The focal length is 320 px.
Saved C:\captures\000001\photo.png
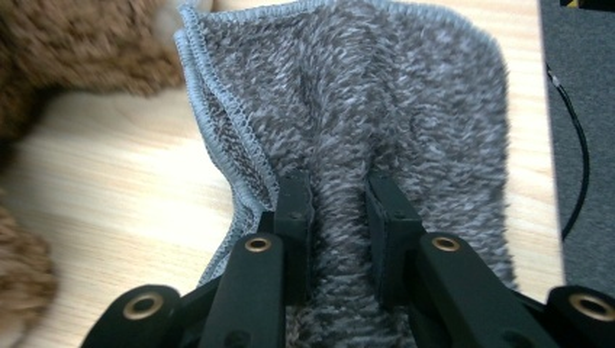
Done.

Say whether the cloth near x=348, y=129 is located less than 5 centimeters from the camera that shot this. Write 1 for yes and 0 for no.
0
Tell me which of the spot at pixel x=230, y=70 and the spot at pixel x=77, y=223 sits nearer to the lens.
In the depth comparison of the spot at pixel x=230, y=70 and the spot at pixel x=77, y=223, the closer one is the spot at pixel x=230, y=70.
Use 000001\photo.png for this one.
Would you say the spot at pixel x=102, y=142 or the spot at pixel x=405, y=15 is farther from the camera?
Between the spot at pixel x=102, y=142 and the spot at pixel x=405, y=15, the object deeper in the scene is the spot at pixel x=102, y=142.
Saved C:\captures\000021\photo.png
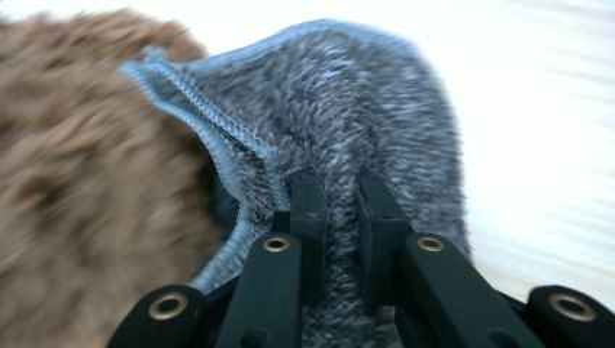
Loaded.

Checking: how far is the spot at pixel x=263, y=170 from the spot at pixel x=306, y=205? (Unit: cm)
The vector from the spot at pixel x=263, y=170 to the spot at pixel x=306, y=205 has a length of 3.8 centimeters.
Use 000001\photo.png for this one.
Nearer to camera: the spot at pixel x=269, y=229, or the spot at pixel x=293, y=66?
Of the spot at pixel x=269, y=229 and the spot at pixel x=293, y=66, nearest the camera position is the spot at pixel x=269, y=229.
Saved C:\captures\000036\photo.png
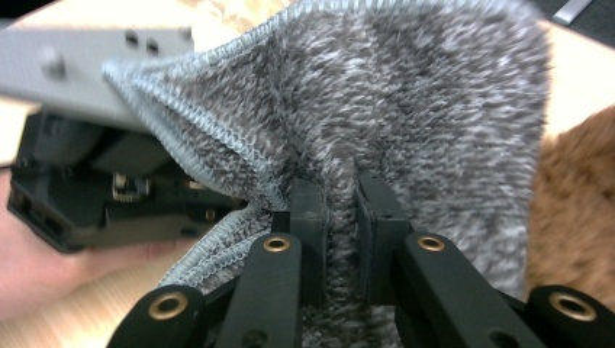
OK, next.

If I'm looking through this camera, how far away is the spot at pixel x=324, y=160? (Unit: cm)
The z-distance from the camera to the spot at pixel x=324, y=160 is 9.4 centimeters.
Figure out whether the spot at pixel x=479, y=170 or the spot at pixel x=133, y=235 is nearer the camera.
Looking at the spot at pixel x=133, y=235 and the spot at pixel x=479, y=170, the camera sits closer to the spot at pixel x=479, y=170.
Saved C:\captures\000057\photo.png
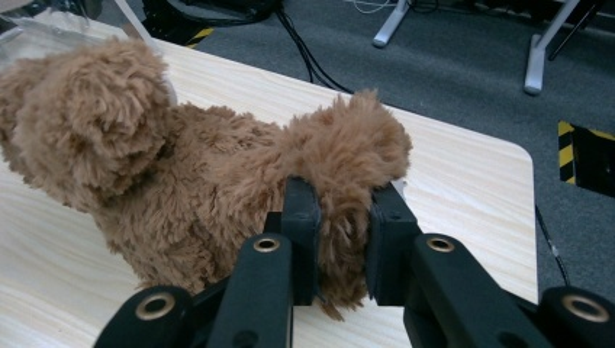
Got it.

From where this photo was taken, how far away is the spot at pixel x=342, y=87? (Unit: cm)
Relative to the camera, the spot at pixel x=342, y=87 sits at a depth of 144.7 centimeters.
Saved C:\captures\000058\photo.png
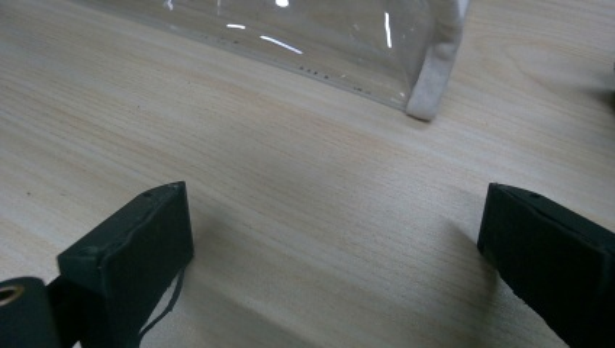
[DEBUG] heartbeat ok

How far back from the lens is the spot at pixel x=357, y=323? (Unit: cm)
The depth of the spot at pixel x=357, y=323 is 9.1 centimeters.
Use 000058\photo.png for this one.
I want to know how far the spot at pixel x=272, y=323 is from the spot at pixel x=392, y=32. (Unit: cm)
The spot at pixel x=272, y=323 and the spot at pixel x=392, y=32 are 13.2 centimeters apart.
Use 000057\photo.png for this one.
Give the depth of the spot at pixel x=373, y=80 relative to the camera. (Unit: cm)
Along the camera's viewing axis, the spot at pixel x=373, y=80 is 149.0 centimeters out.
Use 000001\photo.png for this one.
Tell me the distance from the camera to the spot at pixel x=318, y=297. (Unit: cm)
The camera's distance to the spot at pixel x=318, y=297 comes out to 7.8 centimeters.
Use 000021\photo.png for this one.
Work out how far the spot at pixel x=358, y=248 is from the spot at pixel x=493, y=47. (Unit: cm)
A string stretched from the spot at pixel x=358, y=248 to the spot at pixel x=493, y=47 would measure 20.7 centimeters.
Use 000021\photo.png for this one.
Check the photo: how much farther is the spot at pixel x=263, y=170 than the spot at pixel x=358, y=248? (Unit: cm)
The depth of the spot at pixel x=263, y=170 minus the depth of the spot at pixel x=358, y=248 comes out to 2.7 centimeters.
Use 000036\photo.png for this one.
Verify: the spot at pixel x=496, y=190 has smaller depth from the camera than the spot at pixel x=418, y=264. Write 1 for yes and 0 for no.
0
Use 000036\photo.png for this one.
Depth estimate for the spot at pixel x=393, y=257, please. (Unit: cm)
From the lens, the spot at pixel x=393, y=257 is about 7.7 centimeters away.
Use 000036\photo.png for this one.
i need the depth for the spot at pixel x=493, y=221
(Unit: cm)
The estimated depth of the spot at pixel x=493, y=221 from the camera is 9.3 centimeters.
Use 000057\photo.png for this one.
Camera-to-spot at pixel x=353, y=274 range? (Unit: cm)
The camera's distance to the spot at pixel x=353, y=274 comes out to 9.4 centimeters.
